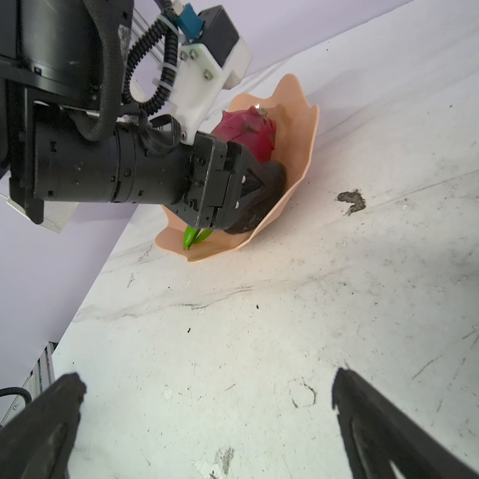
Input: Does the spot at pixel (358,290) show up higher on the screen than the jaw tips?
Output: Yes.
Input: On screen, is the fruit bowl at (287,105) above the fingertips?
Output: Yes.
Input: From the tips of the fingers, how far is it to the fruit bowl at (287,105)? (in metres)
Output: Around 0.331 meters.
